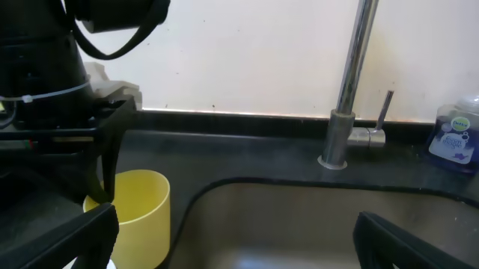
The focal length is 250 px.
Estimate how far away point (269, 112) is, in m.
0.494
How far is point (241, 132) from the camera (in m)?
0.497
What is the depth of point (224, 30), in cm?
43.4
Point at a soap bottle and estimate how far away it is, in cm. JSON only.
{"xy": [453, 141], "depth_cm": 39.1}
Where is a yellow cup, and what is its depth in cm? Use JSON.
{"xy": [142, 185], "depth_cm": 25.7}
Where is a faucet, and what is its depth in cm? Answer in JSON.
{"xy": [343, 135], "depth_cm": 38.1}
